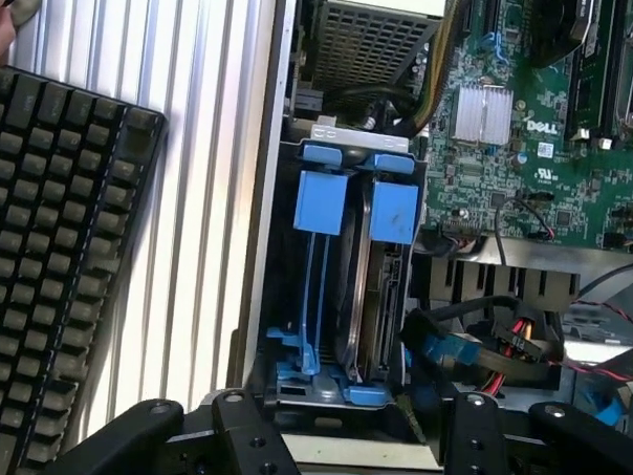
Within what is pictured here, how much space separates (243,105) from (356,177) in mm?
176

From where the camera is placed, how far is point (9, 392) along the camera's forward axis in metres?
0.289

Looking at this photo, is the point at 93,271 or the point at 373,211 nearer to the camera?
the point at 373,211

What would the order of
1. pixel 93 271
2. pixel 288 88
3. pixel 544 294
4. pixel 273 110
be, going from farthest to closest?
1. pixel 93 271
2. pixel 544 294
3. pixel 288 88
4. pixel 273 110

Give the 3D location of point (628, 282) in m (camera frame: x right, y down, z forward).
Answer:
(0.258, 0.037, 0.339)

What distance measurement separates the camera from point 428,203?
0.330 meters

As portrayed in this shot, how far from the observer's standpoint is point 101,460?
0.077 meters

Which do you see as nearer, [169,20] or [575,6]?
[575,6]

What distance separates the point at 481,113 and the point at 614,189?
0.443 ft

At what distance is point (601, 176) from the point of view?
1.122 feet

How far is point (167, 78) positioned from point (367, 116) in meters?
0.165

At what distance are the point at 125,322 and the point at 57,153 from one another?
0.140 meters

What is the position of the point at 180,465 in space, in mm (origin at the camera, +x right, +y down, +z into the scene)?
(-31, 52, 92)

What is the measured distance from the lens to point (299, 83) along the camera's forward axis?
8.32 inches

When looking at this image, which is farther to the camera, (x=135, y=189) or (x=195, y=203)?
(x=195, y=203)

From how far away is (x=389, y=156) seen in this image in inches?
7.07

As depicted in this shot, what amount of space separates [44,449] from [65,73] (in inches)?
11.23

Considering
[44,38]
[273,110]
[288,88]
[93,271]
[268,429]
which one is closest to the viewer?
[268,429]

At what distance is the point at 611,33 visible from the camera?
307 millimetres

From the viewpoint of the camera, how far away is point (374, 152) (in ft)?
0.622

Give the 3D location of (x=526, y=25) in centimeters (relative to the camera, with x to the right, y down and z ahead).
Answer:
(17.1, -17.2, 33.4)

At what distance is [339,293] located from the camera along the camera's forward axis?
214 millimetres

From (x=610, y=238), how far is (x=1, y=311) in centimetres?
47.4
